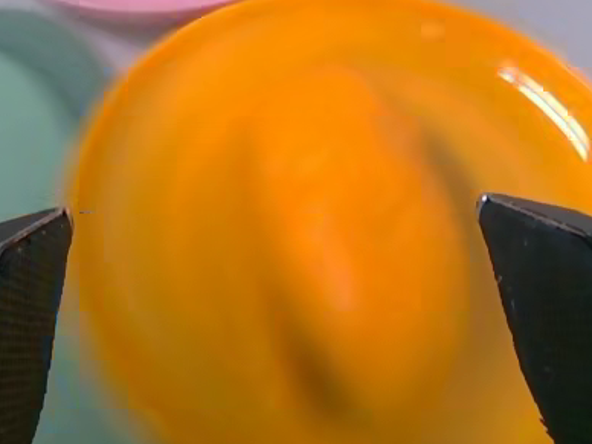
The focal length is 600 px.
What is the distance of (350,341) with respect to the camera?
16.7 cm

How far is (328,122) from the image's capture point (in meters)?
0.184

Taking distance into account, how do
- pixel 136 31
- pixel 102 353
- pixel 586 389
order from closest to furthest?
pixel 586 389
pixel 102 353
pixel 136 31

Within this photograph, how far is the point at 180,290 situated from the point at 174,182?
43mm

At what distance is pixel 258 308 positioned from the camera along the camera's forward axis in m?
0.192

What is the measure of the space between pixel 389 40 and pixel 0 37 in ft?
0.559

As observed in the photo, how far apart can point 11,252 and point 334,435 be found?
0.119 meters

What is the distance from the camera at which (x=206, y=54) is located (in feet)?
0.768

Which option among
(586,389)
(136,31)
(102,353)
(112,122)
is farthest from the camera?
(136,31)

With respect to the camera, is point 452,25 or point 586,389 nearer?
point 586,389

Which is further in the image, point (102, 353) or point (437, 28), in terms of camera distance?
point (437, 28)

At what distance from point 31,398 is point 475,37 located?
0.220 m

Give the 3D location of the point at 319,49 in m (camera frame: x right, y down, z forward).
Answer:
(0.009, -0.071, 0.247)

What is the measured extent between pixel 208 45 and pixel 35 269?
0.172 m

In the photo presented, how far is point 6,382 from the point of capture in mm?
69

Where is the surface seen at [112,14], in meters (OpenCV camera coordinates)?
(-0.079, -0.090, 0.247)

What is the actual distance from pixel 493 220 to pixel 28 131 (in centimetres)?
18.8

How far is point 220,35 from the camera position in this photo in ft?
0.775

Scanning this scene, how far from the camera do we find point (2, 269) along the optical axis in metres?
0.069

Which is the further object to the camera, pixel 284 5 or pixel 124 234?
pixel 284 5

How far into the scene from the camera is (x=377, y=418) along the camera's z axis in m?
0.169

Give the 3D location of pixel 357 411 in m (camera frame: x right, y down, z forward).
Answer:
(0.016, 0.051, 0.169)

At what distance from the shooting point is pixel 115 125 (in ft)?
0.690
